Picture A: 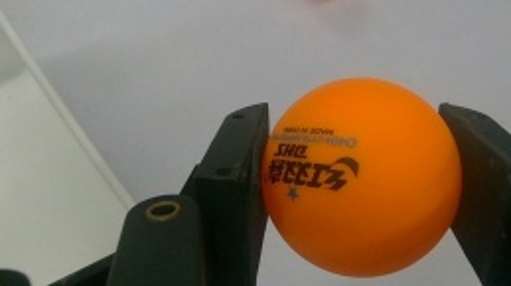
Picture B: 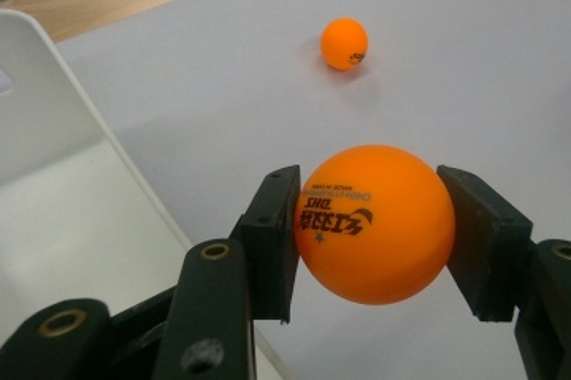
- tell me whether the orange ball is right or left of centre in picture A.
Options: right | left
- right
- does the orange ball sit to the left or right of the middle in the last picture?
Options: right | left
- right
